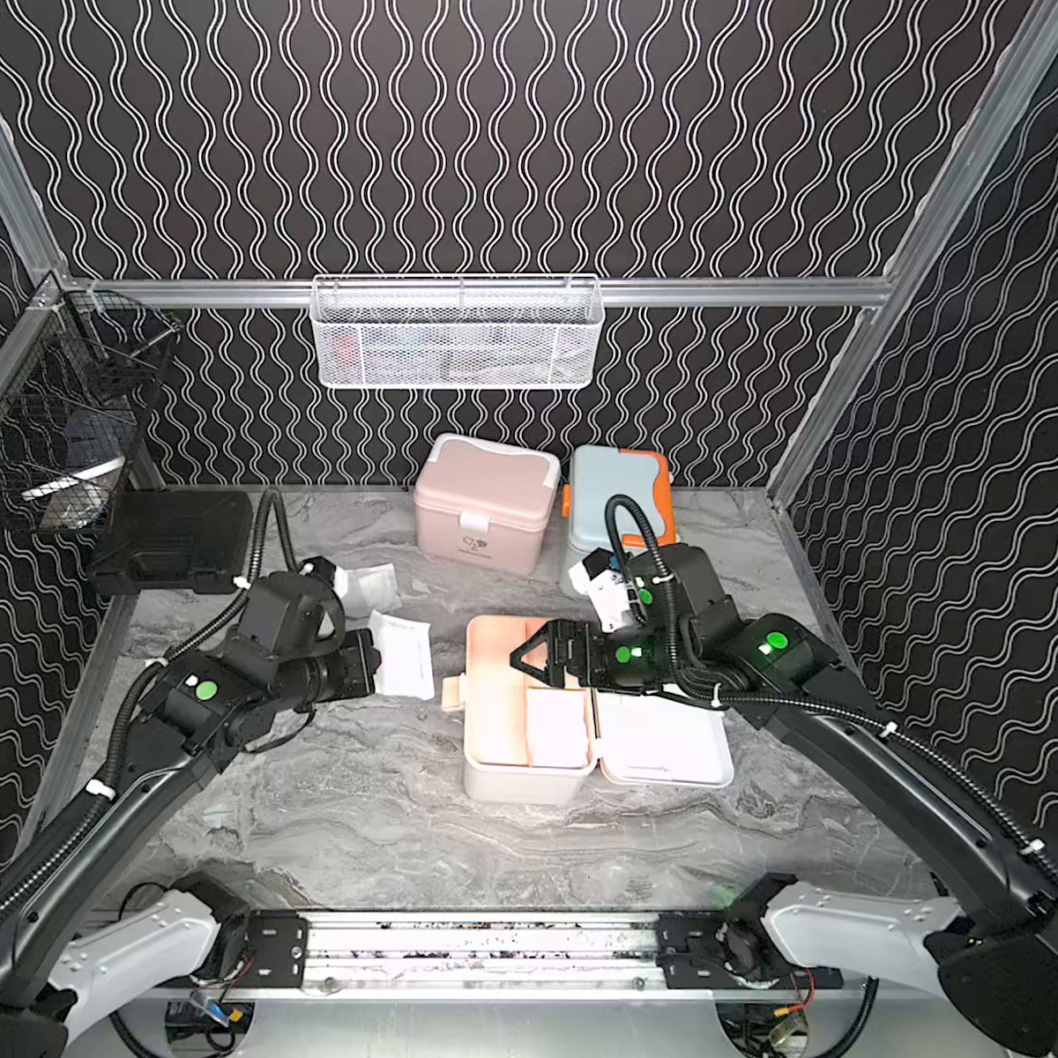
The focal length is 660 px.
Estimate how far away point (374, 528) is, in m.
1.174
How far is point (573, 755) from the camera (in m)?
0.795
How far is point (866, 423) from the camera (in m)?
1.024
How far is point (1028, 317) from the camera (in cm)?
73.8
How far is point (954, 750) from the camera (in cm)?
82.8
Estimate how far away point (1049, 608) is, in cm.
69.8
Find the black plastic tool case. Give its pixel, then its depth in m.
(197, 539), 1.092 m
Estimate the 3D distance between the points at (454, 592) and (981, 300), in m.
0.795
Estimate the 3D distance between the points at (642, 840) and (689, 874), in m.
0.065
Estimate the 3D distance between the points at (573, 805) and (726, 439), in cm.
71.9
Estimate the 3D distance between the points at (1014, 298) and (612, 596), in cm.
60.5
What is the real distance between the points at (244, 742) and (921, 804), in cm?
48.1
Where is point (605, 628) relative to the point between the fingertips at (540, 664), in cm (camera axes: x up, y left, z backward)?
4.8, -5.3, 7.5
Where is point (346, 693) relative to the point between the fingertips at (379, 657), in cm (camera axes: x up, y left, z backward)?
-2.1, 2.5, 9.8
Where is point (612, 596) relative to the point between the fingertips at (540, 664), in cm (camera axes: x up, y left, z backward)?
7.9, -6.5, 5.8
